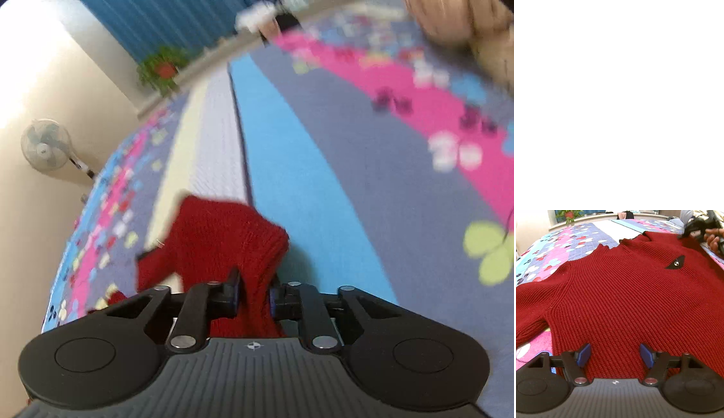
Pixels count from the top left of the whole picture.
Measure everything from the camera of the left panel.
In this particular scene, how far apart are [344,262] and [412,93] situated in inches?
11.02

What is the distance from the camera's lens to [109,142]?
1581 millimetres

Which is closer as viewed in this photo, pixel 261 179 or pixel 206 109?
pixel 261 179

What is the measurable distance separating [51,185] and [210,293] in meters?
2.02

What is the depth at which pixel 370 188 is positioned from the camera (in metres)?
0.22

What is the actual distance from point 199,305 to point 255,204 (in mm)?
214

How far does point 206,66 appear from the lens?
135.8 centimetres

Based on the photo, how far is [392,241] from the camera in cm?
17.4

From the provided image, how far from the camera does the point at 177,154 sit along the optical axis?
54.1 centimetres

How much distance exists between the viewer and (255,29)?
3.909 ft

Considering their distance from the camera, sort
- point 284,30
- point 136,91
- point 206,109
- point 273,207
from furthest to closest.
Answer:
point 136,91 → point 284,30 → point 206,109 → point 273,207

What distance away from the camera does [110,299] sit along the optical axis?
330 mm

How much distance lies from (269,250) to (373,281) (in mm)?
89

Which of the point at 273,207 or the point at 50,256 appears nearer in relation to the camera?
the point at 273,207

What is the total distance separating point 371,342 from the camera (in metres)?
0.05

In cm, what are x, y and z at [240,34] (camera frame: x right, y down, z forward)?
(-9.6, -125.4, 132.0)

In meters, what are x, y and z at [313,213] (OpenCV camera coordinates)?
(0.059, -0.002, 0.235)
